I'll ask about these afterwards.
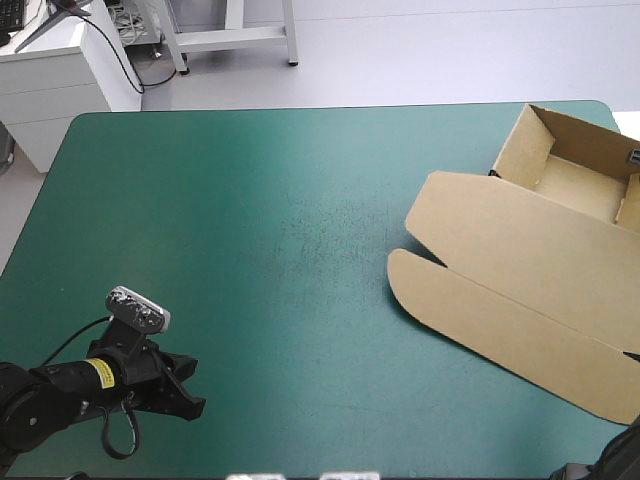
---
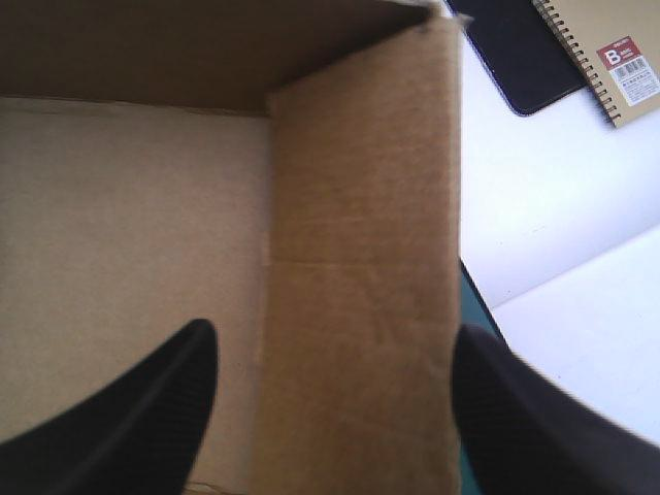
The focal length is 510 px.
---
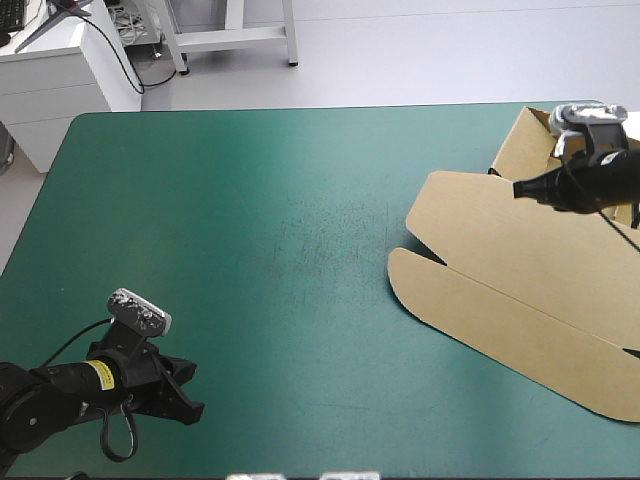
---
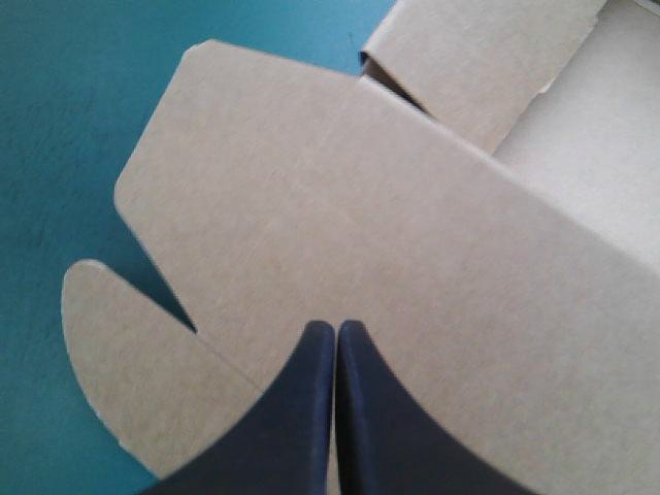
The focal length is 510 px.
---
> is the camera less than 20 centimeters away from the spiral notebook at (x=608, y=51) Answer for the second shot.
No.
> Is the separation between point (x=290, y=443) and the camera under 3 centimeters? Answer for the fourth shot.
No.
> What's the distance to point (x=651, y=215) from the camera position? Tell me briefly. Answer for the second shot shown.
Point (x=651, y=215) sits 35.4 centimeters from the camera.
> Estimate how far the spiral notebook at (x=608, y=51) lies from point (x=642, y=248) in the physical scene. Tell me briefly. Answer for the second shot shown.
Going straight from point (x=642, y=248) to the spiral notebook at (x=608, y=51) covers 14.7 centimeters.
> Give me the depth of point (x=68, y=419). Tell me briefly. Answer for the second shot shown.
Measured from the camera, point (x=68, y=419) is 7.8 centimeters away.
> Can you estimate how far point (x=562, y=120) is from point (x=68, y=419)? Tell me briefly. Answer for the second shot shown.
Going straight from point (x=68, y=419) to point (x=562, y=120) covers 37.6 centimeters.
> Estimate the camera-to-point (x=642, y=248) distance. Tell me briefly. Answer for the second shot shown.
The distance from the camera to point (x=642, y=248) is 33.6 centimeters.
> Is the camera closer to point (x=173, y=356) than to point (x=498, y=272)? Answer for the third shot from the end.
Yes.
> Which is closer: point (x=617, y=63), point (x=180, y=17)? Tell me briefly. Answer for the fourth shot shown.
Out of point (x=617, y=63) and point (x=180, y=17), closest to the camera is point (x=617, y=63).
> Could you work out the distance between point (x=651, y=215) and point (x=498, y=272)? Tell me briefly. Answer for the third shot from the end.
Taking depth into account, point (x=651, y=215) and point (x=498, y=272) are 11.1 centimeters apart.
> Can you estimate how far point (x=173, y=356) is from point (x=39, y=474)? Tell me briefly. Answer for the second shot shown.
Point (x=39, y=474) and point (x=173, y=356) are 3.7 centimeters apart.
